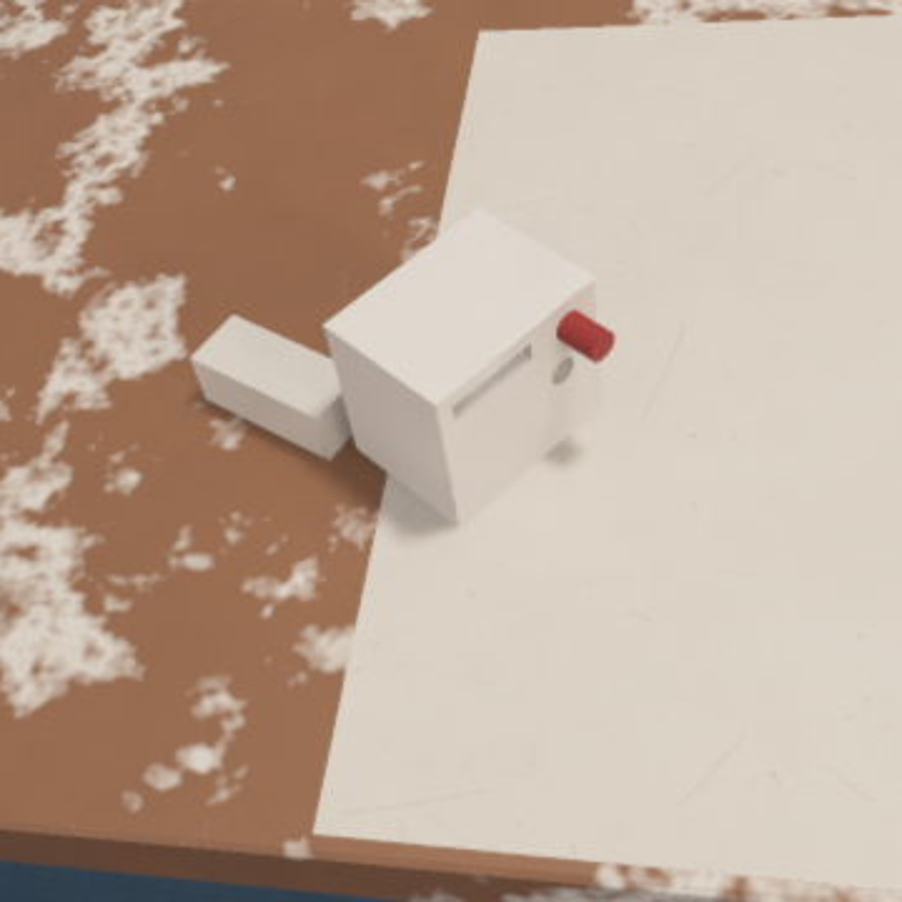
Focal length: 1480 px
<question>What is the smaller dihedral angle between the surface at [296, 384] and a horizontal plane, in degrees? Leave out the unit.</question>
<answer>0</answer>
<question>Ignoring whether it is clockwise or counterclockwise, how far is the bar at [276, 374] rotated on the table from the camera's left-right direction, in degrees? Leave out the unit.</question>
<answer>35</answer>
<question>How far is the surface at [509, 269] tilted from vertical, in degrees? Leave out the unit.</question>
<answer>90</answer>
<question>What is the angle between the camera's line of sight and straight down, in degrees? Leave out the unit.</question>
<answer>40</answer>
